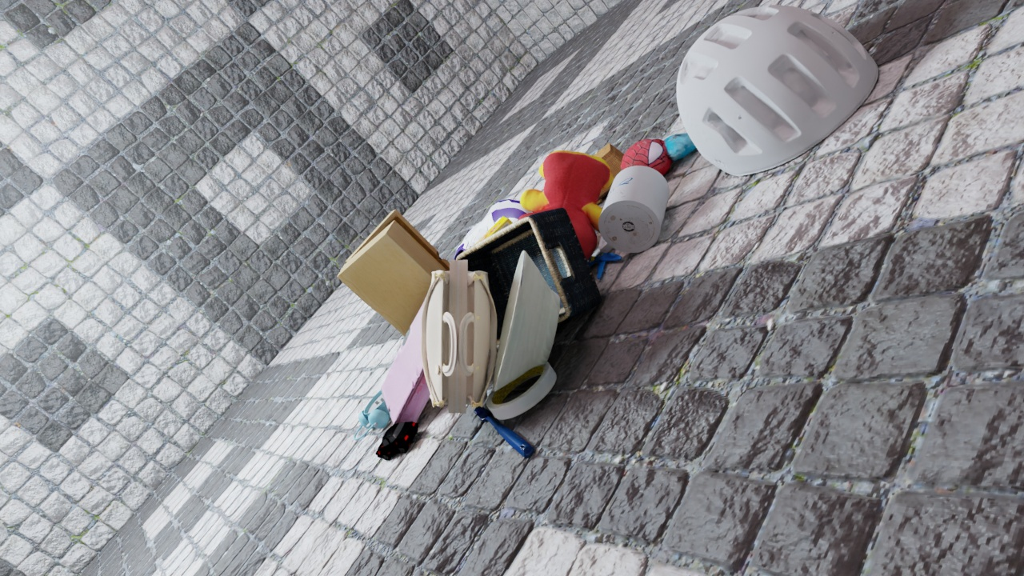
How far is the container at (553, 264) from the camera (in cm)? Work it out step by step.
Endpoints: (510, 226), (563, 329)
Real span ~ 16.2 cm
Apparent span = sqrt((563 - 510)**2 + (329 - 226)**2) = 116 px
Focal length ~ 730 px
Depth = focal length * real span / apparent span = 730 * 16.2 / 116 = 101.9 cm
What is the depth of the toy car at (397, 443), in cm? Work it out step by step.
Endpoints: (406, 421), (388, 460)
Real span ~ 6.4 cm
Apparent span = sqrt((406 - 388)**2 + (460 - 421)**2) = 43 px
Depth = focal length * real span / apparent span = 730 * 6.4 / 43 = 108.7 cm
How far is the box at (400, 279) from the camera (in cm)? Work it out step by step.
Endpoints: (355, 250), (420, 308)
Real span ~ 14.3 cm
Apparent span = sqrt((420 - 355)**2 + (308 - 250)**2) = 87 px
Depth = focal length * real span / apparent span = 730 * 14.3 / 87 = 120.0 cm
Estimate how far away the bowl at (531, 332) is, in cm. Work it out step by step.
Endpoints: (526, 252), (493, 395)
Real span ~ 18.1 cm
Apparent span = sqrt((526 - 493)**2 + (395 - 252)**2) = 147 px
Depth = focal length * real span / apparent span = 730 * 18.1 / 147 = 89.9 cm
